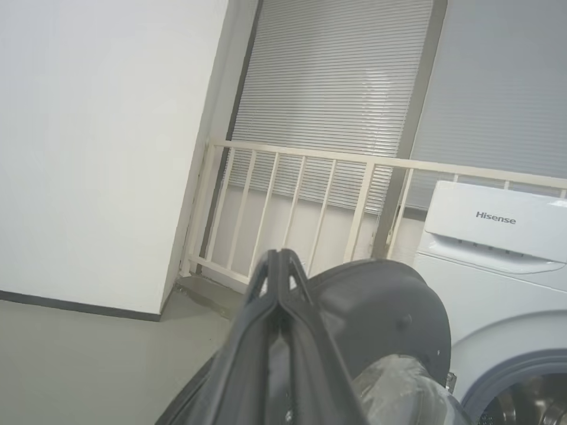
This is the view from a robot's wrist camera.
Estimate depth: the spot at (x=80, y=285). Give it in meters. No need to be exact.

1.20 m

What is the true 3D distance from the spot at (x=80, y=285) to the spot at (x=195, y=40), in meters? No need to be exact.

1.14 m

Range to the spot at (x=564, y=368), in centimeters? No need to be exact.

36 cm

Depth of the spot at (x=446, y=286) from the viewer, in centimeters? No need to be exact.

45 cm

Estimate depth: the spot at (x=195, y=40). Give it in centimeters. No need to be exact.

119 cm

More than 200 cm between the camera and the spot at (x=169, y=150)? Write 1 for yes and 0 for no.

0

